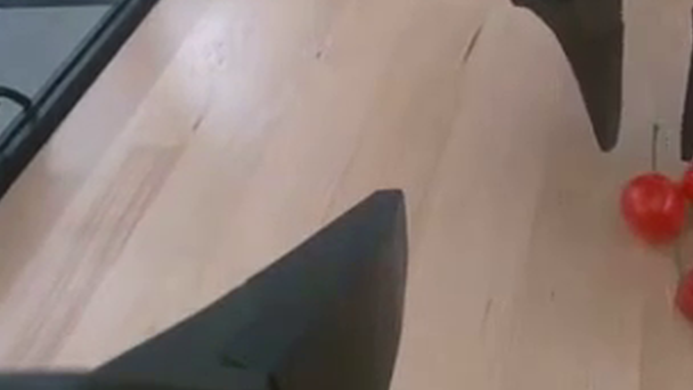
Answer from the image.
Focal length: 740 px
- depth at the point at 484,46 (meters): 0.394
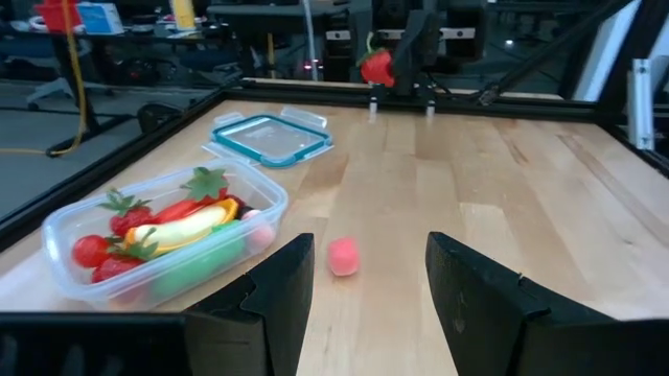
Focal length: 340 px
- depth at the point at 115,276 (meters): 0.218
